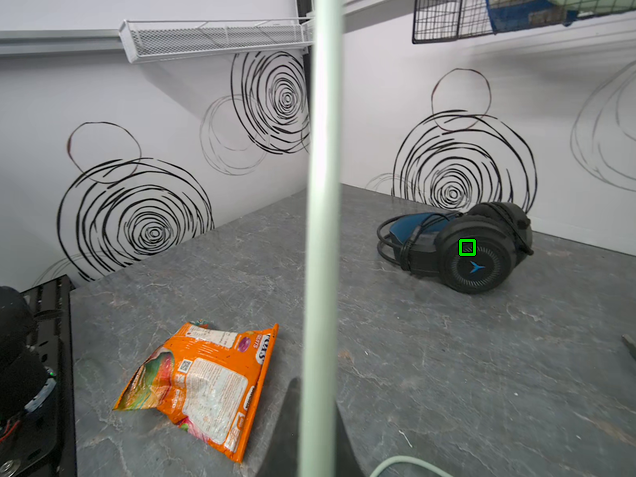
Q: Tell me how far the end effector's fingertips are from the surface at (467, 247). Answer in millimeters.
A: 334 mm
